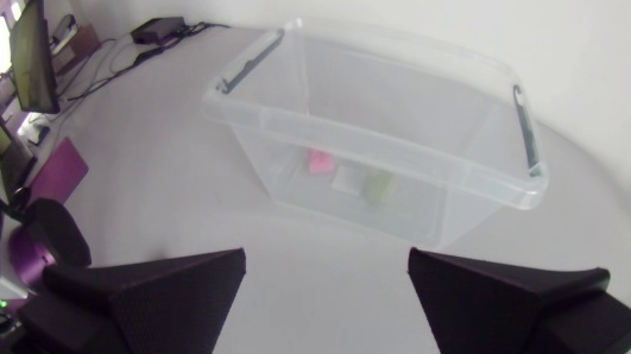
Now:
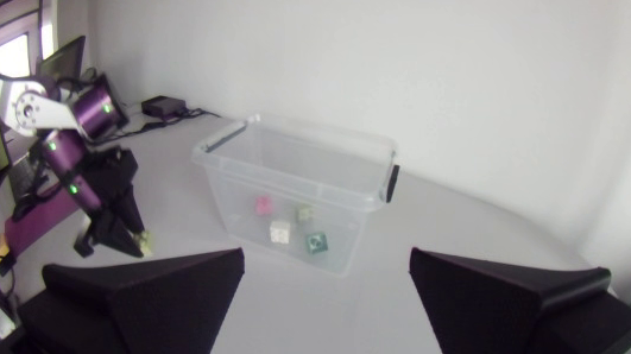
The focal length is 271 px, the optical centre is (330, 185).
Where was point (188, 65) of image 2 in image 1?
out of view
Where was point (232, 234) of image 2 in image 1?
[276, 199]
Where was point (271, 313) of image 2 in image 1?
[356, 317]
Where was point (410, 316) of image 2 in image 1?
hidden
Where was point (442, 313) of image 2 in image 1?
on the gripper
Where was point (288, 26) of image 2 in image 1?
out of view
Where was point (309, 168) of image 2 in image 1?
[382, 92]
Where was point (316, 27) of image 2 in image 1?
out of view
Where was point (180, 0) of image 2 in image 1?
out of view
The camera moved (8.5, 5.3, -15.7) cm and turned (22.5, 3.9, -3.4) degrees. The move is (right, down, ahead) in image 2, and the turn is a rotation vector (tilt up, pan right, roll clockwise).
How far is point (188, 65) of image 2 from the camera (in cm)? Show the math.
Same point in image 1: out of view, so can't triangulate
Depth by eye ≈ 94.3 cm
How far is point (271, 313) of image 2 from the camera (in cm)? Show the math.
Same point in image 1: (356, 317)
Lens distortion: too large to triangulate
Depth by eye ≈ 35.0 cm
